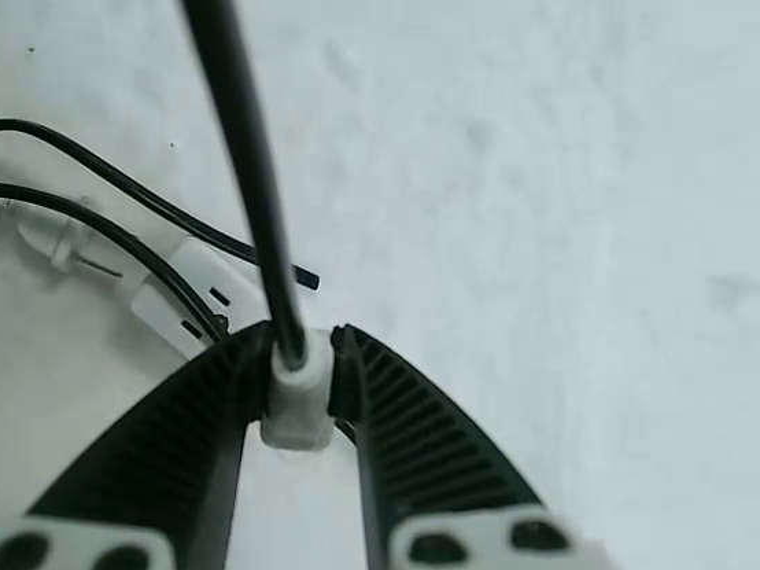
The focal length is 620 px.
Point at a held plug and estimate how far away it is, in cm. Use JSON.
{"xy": [294, 404], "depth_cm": 12.3}
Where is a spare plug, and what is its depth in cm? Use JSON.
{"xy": [177, 298], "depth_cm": 17.5}
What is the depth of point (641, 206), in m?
0.199
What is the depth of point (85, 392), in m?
0.194
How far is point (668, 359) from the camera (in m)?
0.196
